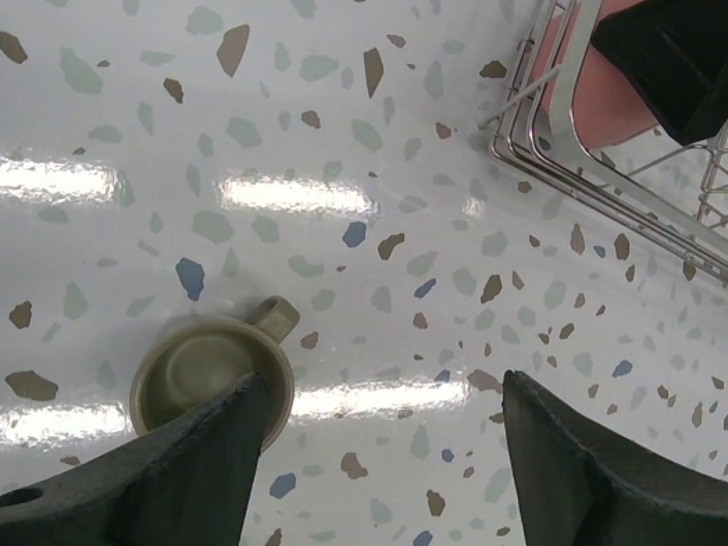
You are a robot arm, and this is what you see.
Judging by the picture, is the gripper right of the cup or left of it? Right.
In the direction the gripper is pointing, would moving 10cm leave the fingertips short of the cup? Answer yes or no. No.
